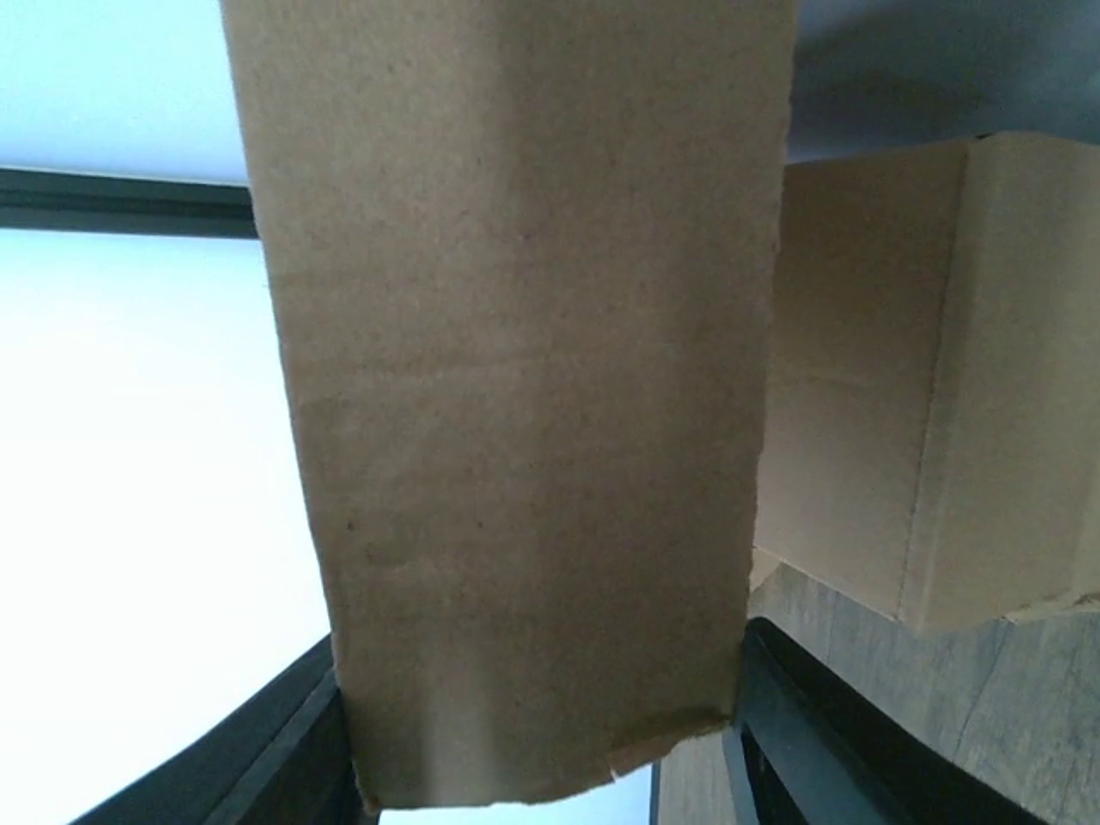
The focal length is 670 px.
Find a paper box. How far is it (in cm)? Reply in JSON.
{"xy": [518, 198], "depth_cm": 6.1}
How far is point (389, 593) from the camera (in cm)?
7.0
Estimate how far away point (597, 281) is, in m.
0.065
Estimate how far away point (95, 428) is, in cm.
38.5
